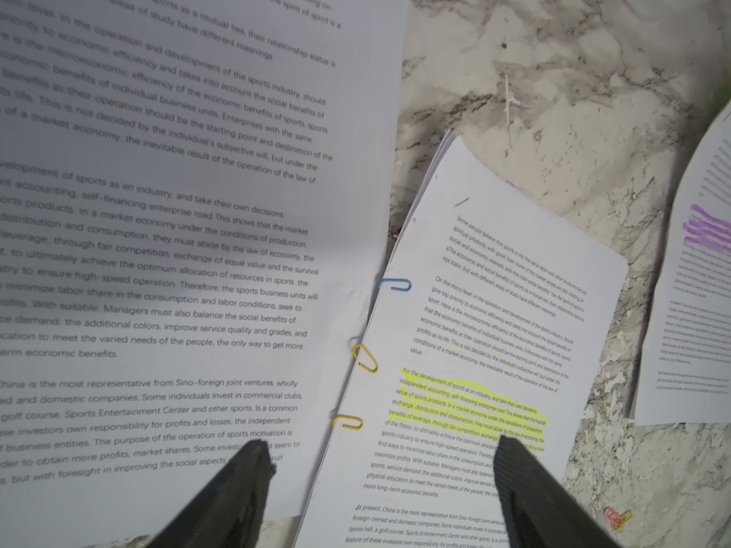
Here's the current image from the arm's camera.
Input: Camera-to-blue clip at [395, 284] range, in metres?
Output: 0.184
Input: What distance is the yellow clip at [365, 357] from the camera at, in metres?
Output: 0.181
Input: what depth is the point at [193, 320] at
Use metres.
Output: 0.151
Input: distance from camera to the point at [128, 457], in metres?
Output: 0.146
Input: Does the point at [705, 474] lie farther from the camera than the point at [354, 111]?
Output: yep
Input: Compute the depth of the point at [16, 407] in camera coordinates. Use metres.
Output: 0.132
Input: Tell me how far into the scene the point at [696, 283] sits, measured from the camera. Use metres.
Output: 0.289
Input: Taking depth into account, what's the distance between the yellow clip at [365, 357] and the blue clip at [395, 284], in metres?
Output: 0.044
